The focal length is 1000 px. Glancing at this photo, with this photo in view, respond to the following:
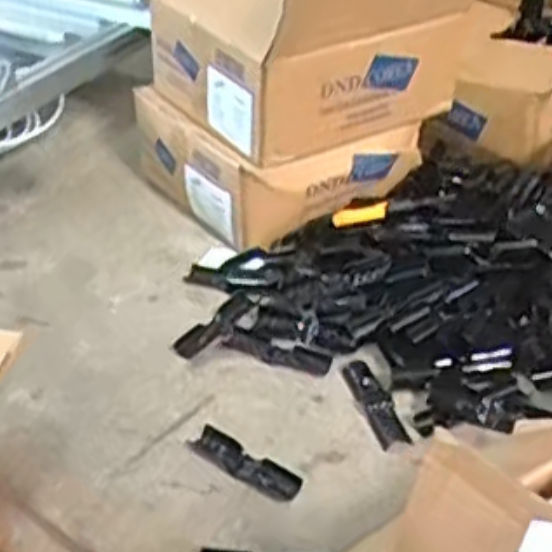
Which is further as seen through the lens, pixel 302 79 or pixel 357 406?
pixel 302 79

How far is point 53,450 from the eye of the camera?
103.2 centimetres

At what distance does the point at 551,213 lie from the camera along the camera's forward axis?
1228 mm

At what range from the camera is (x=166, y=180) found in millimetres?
1393

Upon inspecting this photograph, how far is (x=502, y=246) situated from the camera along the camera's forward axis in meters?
1.176

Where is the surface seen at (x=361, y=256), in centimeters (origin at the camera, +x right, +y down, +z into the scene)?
(10.2, -2.2, 120.7)

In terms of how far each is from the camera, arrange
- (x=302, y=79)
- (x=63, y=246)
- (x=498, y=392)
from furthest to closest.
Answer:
(x=63, y=246) > (x=302, y=79) > (x=498, y=392)

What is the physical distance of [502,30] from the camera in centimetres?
149.0

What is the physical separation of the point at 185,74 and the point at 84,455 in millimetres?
524

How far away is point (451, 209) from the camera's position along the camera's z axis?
122.9 cm

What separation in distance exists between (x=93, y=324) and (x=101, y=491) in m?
0.255

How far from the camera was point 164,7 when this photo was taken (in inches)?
49.64

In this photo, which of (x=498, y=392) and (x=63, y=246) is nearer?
(x=498, y=392)

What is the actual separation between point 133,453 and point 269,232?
0.375 meters

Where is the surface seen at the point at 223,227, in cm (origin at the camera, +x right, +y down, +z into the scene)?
(-6.6, -6.1, 127.0)

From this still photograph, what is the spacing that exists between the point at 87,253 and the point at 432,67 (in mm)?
501

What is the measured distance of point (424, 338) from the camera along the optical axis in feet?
3.463

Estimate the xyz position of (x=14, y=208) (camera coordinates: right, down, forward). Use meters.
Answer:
(-0.362, -0.093, 1.384)

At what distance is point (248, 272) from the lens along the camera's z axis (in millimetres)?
1229

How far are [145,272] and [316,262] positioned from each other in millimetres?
213

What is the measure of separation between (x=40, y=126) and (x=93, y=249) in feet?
1.096

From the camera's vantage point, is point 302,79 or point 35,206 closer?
point 302,79

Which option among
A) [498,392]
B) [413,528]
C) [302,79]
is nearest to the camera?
[413,528]
